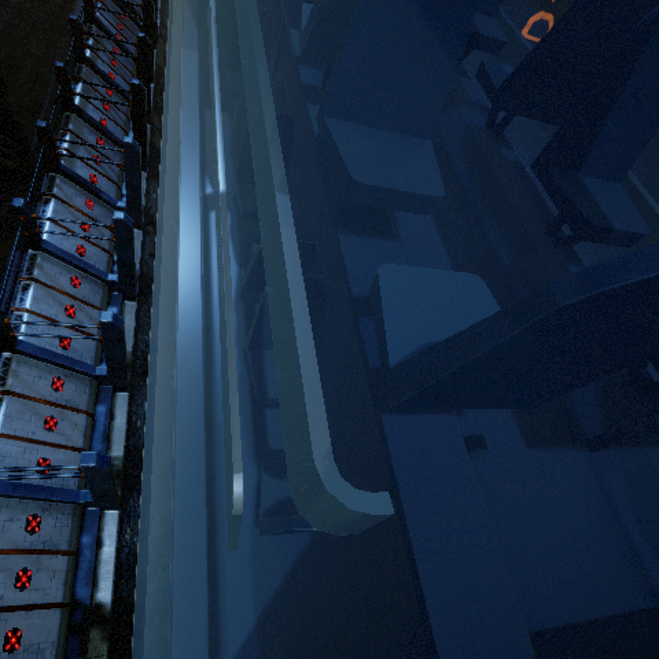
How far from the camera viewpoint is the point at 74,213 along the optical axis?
4.90m

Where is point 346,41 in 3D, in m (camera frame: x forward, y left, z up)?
(1.76, -0.06, 1.10)

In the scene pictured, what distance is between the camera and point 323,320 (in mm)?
4178

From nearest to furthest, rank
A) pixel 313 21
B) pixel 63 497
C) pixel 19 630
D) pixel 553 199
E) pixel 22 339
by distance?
pixel 313 21, pixel 553 199, pixel 19 630, pixel 63 497, pixel 22 339

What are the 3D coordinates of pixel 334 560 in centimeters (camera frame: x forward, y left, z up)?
(294, -3, -160)

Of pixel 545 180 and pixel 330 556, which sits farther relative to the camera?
pixel 330 556

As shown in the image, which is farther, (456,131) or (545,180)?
(456,131)

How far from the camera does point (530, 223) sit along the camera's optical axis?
2.62 meters

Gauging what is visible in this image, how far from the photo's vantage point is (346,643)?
2.68 m

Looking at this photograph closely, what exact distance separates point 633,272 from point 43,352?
431 centimetres

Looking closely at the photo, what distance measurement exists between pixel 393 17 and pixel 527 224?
4.50 ft

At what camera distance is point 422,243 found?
2.45m

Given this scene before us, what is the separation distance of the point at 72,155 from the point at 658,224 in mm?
5375

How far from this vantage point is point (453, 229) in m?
2.63

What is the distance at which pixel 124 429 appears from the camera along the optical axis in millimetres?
4251

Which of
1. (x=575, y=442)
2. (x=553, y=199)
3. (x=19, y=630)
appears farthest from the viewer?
(x=19, y=630)

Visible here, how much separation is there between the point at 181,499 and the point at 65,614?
1989 millimetres

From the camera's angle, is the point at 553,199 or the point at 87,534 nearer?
the point at 553,199

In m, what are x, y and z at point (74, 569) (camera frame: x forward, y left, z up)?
(3.35, 2.06, -1.94)

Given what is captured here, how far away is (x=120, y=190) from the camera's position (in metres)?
5.77

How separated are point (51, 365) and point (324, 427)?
12.3ft

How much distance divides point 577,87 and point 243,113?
3108 mm

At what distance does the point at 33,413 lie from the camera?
11.6ft
